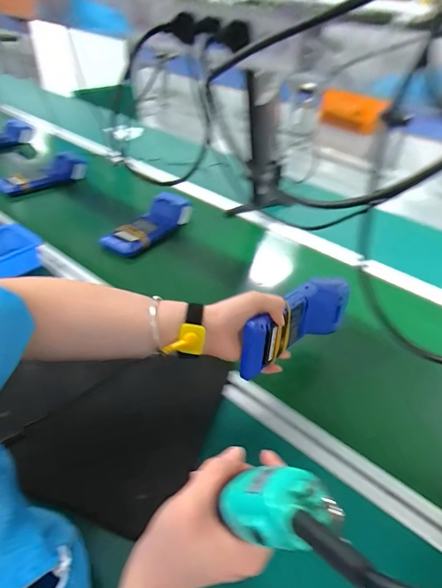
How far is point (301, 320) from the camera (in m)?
0.46
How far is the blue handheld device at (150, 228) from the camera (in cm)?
79.4
